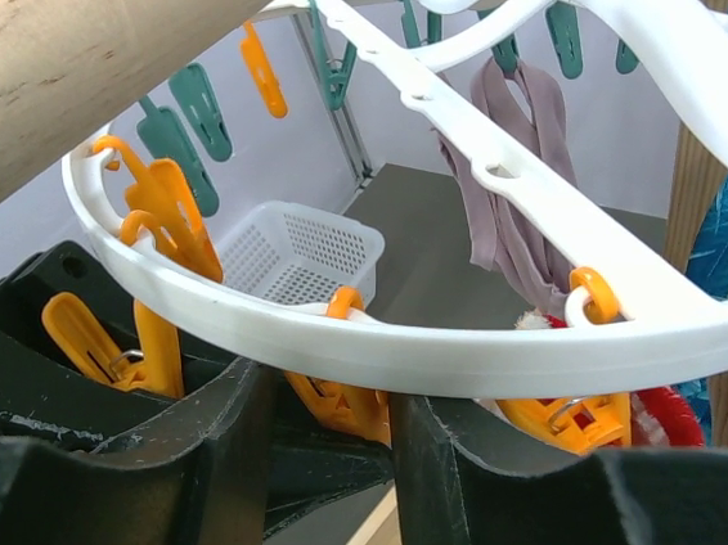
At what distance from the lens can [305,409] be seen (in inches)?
5.65

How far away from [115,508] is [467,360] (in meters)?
0.065

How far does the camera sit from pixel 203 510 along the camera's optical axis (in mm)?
63

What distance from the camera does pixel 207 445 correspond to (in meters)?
0.071

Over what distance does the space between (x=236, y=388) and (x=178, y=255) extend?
6.4cm

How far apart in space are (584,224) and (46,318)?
0.461 feet

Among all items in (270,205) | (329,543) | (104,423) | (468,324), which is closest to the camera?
(104,423)

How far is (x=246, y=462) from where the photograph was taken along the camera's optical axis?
9.1 centimetres

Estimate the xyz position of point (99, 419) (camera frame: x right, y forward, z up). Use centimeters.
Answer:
(-6.7, 12.5, -3.8)

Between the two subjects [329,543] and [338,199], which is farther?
[338,199]

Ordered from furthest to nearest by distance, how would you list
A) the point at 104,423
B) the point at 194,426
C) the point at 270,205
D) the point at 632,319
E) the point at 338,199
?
the point at 338,199 → the point at 270,205 → the point at 104,423 → the point at 632,319 → the point at 194,426

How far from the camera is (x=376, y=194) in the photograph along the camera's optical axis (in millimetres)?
901

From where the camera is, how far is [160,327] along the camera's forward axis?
13.7cm

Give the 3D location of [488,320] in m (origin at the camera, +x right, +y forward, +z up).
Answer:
(0.163, 0.670, -0.064)

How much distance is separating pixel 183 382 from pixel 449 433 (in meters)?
0.097

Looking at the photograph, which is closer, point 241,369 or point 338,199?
point 241,369

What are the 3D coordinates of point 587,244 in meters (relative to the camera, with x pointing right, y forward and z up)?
(0.051, 0.116, 0.006)

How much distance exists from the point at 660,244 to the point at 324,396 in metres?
0.679

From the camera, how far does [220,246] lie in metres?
0.778

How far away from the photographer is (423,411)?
91mm

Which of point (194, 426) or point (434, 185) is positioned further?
point (434, 185)

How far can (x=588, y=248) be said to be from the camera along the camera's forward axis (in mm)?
115

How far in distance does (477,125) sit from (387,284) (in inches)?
23.97
